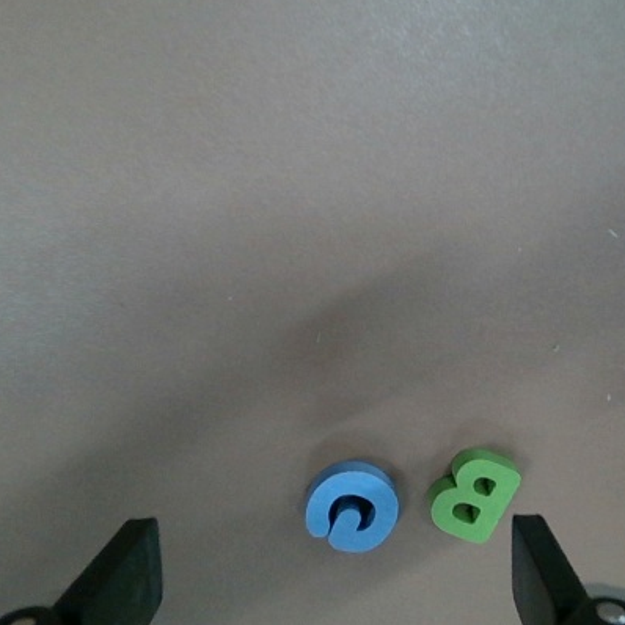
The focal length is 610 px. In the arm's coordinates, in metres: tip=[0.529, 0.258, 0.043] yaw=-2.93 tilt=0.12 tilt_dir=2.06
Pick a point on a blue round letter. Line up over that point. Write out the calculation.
Blue round letter: at (347, 506)
Where the gripper would land: (338, 447)
Gap right in the picture: about 0.003 m
Gap up in the picture: about -0.019 m
Picture right, in the arm's axes = (cos(yaw), sin(yaw)) = (cos(-2.93), sin(-2.93)) = (-0.978, -0.210)
Picture up, in the arm's axes = (-sin(yaw), cos(yaw)) = (0.210, -0.978)
Move = gap right * picture right + gap up * picture up = 0.003 * (-0.978, -0.210) + (-0.019) * (0.210, -0.978) = (-0.007, 0.018) m
New position = tip + move = (0.529, 0.258) + (-0.007, 0.018) = (0.522, 0.276) m
Distance to move = sqrt((-0.007)^2 + 0.018^2) = 0.019 m
Lined up already (within 0.02 m)? 0.019 < 0.02, so yes
